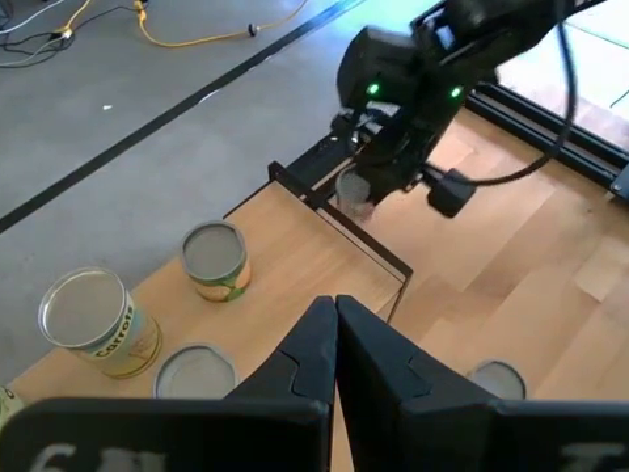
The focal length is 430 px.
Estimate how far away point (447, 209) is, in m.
0.48
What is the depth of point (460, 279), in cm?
60.5
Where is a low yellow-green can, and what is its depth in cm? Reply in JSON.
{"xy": [215, 257], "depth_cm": 40.9}
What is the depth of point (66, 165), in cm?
190.5
